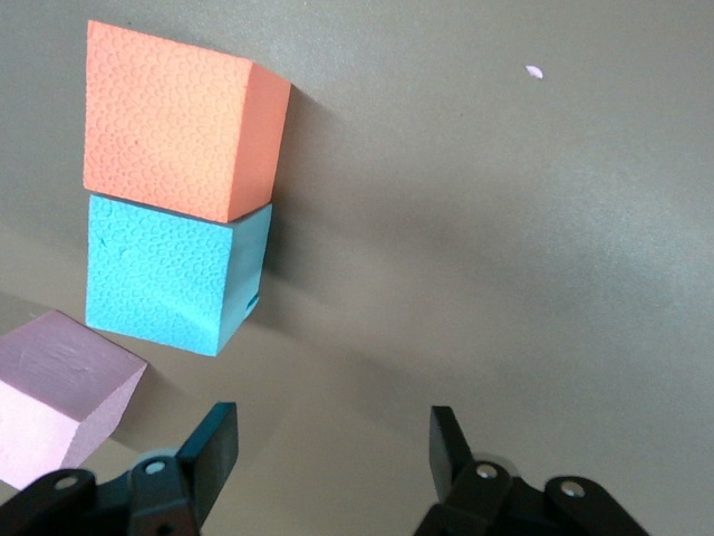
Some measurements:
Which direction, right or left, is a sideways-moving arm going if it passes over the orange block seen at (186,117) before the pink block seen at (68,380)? left
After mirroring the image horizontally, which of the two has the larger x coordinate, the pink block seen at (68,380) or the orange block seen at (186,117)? the pink block
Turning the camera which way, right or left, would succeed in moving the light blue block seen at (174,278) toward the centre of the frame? left
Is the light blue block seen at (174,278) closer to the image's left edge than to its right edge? yes
